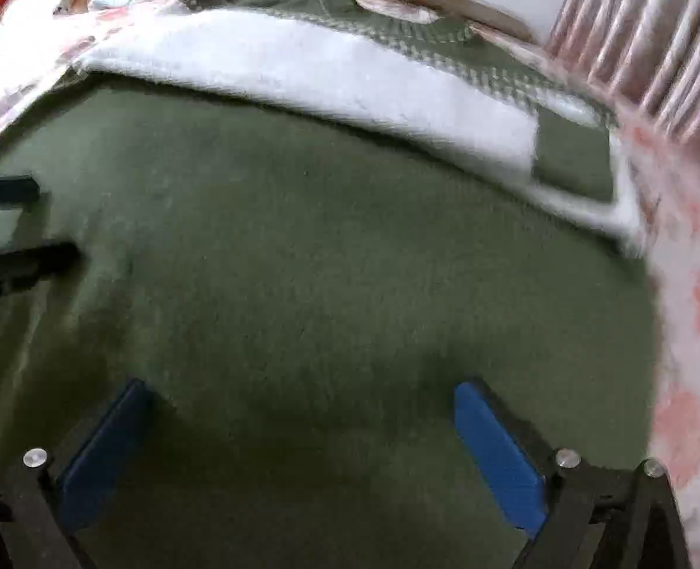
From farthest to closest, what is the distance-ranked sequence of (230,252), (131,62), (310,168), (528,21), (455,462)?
(528,21)
(131,62)
(310,168)
(230,252)
(455,462)

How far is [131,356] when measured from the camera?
3.99 inches

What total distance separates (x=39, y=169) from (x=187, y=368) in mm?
150

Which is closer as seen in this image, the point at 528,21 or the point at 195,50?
the point at 195,50

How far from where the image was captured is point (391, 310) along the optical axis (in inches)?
4.85

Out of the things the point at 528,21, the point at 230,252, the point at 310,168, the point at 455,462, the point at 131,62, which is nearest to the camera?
the point at 455,462

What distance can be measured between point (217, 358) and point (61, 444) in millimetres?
56

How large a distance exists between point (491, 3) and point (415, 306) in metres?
1.729

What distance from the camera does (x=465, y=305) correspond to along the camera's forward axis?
0.420 ft

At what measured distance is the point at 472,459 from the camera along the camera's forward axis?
0.335 feet

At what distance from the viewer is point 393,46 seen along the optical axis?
0.645ft

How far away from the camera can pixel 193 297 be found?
115mm

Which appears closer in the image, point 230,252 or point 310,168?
point 230,252

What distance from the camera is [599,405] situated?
0.115 meters

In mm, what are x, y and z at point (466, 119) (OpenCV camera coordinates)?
(62, -83, 166)

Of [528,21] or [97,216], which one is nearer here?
[97,216]

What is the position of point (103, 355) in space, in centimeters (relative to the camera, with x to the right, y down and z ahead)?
(-8.1, 2.5, 9.9)

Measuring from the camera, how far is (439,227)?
0.144 m

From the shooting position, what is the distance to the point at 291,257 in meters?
0.127

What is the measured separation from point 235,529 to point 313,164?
0.462 ft

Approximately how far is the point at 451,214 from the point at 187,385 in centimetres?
12.0

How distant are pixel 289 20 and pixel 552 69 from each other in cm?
28.0

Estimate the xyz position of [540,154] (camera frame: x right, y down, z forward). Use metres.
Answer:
(0.100, -0.065, 0.160)
